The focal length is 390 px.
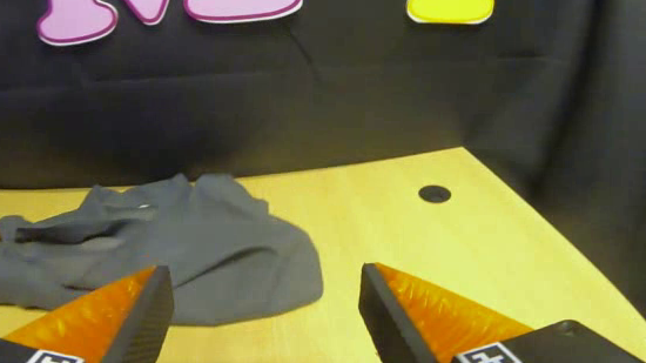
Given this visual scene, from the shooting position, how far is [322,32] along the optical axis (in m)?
0.477

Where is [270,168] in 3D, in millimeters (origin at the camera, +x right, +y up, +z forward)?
(-92, 25, 665)

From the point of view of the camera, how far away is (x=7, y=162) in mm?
523

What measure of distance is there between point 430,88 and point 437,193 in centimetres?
19.6

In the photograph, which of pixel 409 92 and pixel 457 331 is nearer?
pixel 457 331

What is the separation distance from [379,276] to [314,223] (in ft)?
1.388

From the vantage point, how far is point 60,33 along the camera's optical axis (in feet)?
1.208

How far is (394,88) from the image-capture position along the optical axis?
1.907ft

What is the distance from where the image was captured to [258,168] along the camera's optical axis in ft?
2.163

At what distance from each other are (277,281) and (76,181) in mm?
444

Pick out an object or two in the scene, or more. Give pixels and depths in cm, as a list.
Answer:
- table (477, 243): 50.4 cm
- garment (194, 249): 48.1 cm
- wall (254, 114): 55.8 cm

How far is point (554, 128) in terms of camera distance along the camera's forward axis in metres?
0.745

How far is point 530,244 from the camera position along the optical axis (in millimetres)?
483

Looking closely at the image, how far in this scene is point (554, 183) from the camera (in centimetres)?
73.5

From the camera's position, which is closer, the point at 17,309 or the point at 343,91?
the point at 17,309

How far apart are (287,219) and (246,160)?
0.471ft

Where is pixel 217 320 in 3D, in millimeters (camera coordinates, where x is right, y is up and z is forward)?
(-106, -178, 381)

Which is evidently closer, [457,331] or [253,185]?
[457,331]
